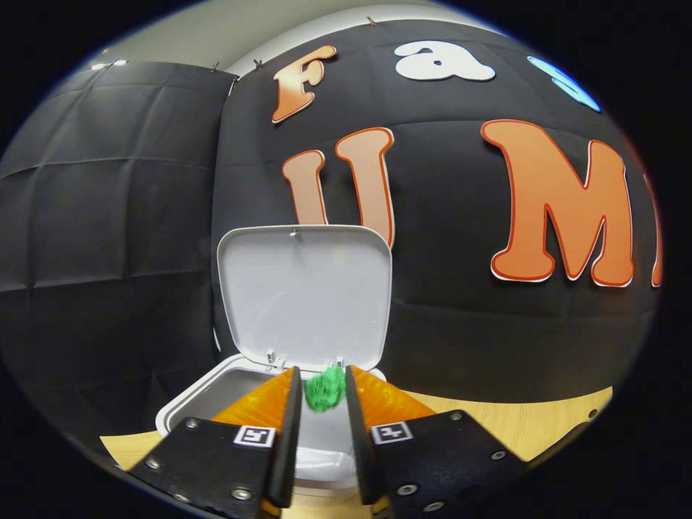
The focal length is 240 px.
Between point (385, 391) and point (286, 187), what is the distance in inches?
20.64

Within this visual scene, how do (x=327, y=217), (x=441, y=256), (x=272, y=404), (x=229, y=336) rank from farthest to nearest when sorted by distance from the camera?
(x=229, y=336), (x=327, y=217), (x=441, y=256), (x=272, y=404)

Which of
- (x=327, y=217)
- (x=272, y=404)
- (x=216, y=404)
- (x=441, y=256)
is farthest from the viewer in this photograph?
(x=327, y=217)

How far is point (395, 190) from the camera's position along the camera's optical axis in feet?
1.28

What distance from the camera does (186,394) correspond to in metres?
0.15

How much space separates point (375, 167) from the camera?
380mm

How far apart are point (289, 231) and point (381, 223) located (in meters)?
0.23

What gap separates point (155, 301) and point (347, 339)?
71.2 cm

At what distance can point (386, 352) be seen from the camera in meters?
0.46

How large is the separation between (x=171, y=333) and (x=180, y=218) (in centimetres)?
46.7

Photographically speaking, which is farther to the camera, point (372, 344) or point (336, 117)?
point (336, 117)

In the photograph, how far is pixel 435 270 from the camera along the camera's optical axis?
1.228ft

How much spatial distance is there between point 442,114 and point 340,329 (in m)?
0.43

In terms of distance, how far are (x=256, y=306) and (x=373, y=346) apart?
138mm

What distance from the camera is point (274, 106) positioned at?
1.618 feet

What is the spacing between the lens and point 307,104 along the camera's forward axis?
45.6cm

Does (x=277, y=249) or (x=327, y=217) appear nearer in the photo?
(x=277, y=249)

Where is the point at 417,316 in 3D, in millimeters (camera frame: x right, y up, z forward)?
(135, -119, 406)

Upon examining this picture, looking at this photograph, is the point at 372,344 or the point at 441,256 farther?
the point at 441,256

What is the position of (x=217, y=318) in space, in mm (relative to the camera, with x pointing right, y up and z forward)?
(-394, -211, 612)

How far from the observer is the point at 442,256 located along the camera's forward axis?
1.190 ft

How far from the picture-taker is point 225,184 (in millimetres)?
565

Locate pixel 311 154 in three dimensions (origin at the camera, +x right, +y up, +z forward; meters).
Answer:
(-0.072, 0.272, 0.472)
